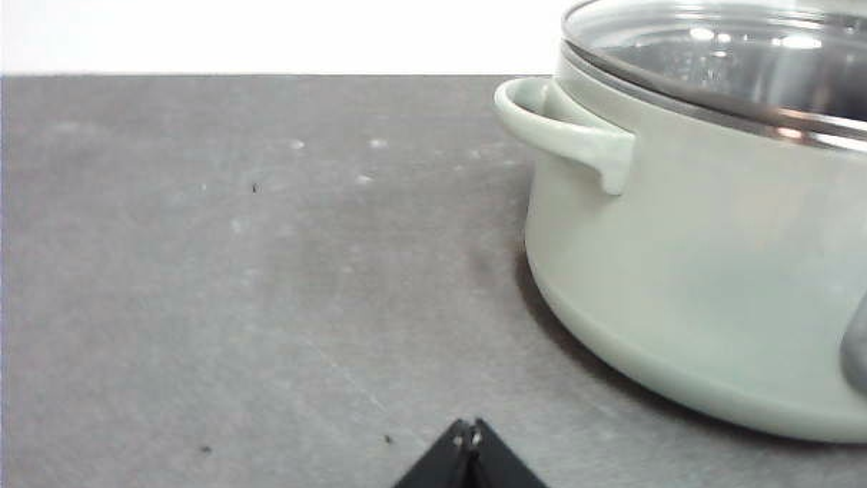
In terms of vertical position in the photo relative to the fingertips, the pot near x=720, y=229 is further up.
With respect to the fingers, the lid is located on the right.
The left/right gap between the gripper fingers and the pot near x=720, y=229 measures 8.9 centimetres to the right.
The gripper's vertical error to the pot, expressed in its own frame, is 1.8 centimetres up.
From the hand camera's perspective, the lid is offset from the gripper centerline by 8.2 centimetres up.
